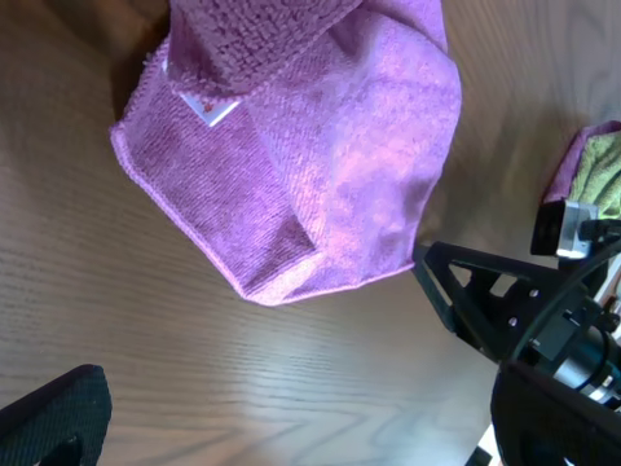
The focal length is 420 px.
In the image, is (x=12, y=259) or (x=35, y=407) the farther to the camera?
(x=12, y=259)

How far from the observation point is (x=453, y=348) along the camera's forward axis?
0.547 metres

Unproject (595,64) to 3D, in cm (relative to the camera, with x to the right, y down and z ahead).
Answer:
(30.4, -18.1, 45.8)

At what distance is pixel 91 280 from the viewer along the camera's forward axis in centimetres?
18.2

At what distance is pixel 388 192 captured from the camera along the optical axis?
0.956ft

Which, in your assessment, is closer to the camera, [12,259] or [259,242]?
[12,259]

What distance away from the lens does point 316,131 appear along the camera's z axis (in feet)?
0.551

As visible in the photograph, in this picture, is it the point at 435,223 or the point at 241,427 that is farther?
the point at 435,223

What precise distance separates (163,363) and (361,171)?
16.2 cm

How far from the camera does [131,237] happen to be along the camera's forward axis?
187 mm

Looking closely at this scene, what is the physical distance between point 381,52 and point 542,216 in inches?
8.97

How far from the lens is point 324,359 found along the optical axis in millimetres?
344

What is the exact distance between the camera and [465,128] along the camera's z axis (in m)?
0.335

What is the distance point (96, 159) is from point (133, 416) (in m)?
0.151

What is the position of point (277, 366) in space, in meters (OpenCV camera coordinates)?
(-0.024, 0.098, 0.305)

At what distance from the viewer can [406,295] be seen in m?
0.393

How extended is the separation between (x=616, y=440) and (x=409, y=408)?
0.515m
